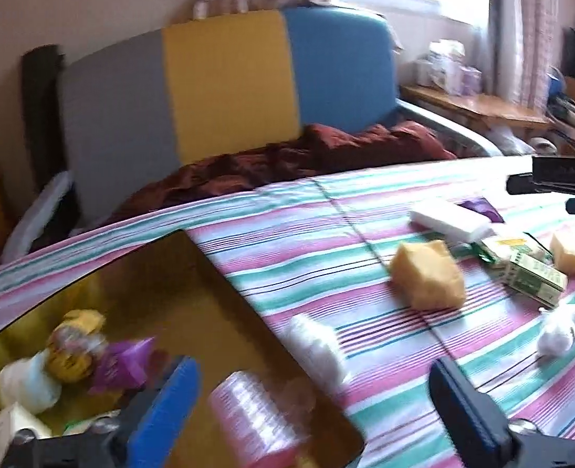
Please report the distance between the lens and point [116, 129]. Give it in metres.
0.861 metres
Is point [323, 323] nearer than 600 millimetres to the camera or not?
yep
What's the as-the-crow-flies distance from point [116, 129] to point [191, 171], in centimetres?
40.7 centimetres
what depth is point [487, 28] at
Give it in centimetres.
117.5 centimetres
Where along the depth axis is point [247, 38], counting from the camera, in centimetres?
86.8 centimetres
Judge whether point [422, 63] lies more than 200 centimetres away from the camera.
nope
